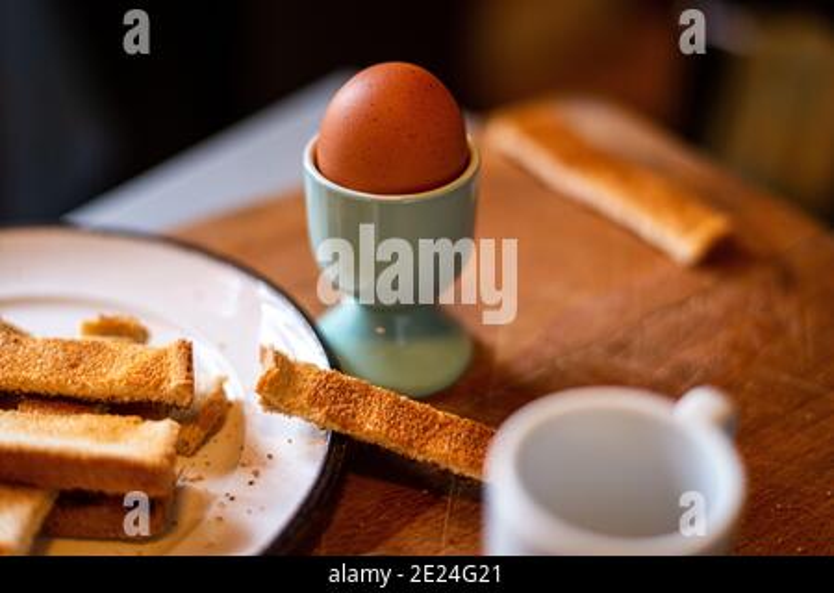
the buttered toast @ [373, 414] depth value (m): 0.47
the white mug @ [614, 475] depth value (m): 0.42
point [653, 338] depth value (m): 0.54
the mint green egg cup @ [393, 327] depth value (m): 0.52
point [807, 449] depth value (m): 0.50
